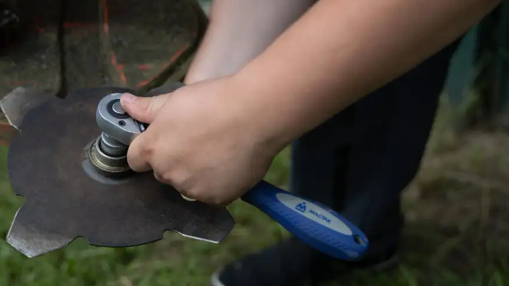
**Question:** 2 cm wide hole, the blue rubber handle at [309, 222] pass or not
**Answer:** No.

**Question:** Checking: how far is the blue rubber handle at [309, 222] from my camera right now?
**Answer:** About 0.766 m.

